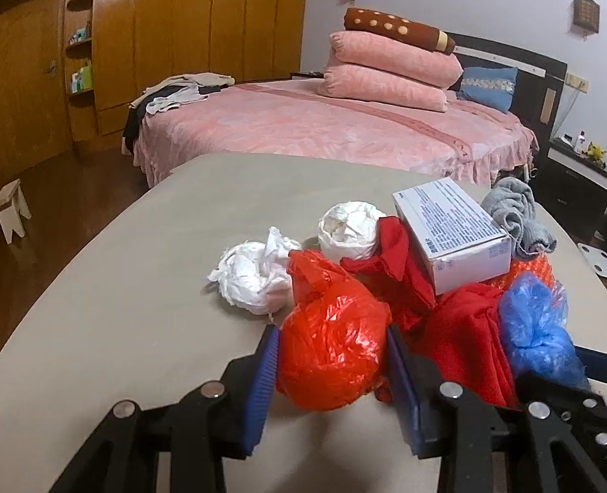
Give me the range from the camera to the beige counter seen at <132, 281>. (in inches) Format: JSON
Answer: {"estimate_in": 8.8}
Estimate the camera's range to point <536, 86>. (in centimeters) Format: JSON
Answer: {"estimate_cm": 139.9}
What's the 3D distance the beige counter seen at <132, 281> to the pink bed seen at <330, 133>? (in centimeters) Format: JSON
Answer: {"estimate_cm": 65.7}
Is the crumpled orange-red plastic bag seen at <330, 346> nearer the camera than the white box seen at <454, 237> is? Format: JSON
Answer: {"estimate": true}
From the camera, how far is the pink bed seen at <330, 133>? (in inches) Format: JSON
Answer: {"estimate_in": 29.8}
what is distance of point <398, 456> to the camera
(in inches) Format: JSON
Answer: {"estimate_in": 4.8}
